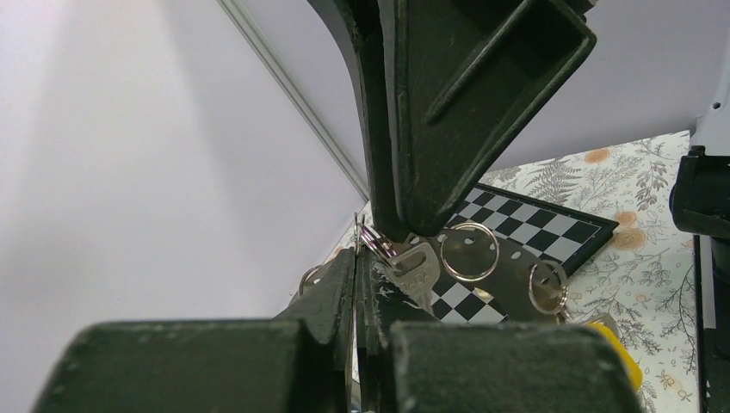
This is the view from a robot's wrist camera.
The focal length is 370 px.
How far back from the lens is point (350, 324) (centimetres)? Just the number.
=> 7.7
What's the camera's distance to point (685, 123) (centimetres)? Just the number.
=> 58.0
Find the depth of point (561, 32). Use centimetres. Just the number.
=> 11.2
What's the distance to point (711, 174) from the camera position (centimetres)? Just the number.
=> 30.6
